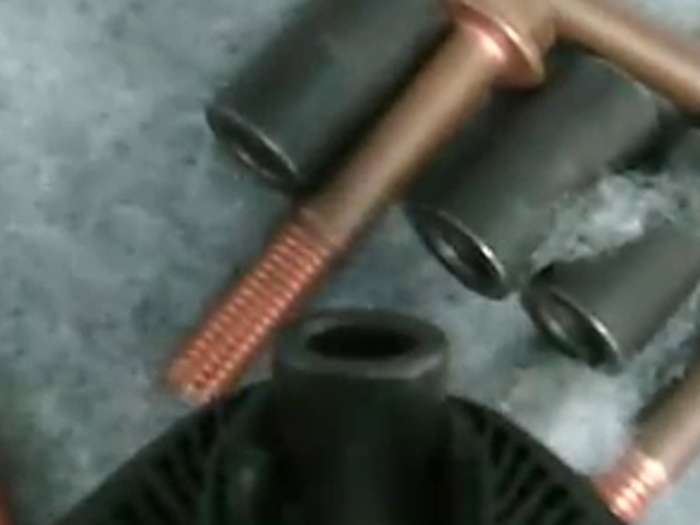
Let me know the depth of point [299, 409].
It's roughly 4.2 inches from the lens.
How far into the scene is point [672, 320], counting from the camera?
About 6.0 inches.
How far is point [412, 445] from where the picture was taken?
4.3 inches or so.
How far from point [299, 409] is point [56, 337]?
I'd say 2.1 inches.
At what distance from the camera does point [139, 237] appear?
Roughly 6.0 inches from the viewpoint.
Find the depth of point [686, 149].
About 5.9 inches.
